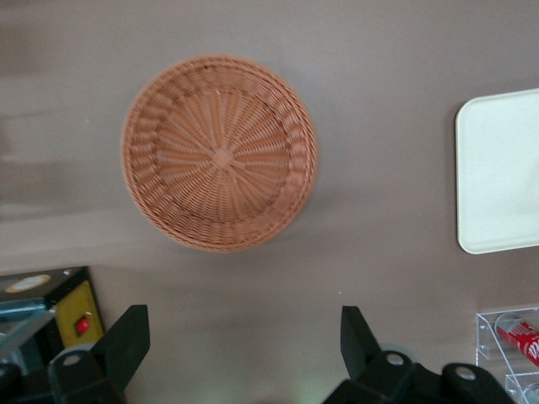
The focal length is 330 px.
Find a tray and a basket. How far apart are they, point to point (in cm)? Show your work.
Tray: pixel (496, 169), depth ~ 54.8 cm
Basket: pixel (220, 151), depth ~ 52.9 cm
Gap across the image ~ 46.4 cm
Depth gap = 54.8 - 52.9 = 1.9 cm
Total distance = sqrt(gap across the image**2 + depth gap**2) = sqrt(46.4**2 + 1.9**2) = 46.4 cm
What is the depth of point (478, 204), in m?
0.561
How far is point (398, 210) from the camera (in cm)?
56.5
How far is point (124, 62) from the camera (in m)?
0.511
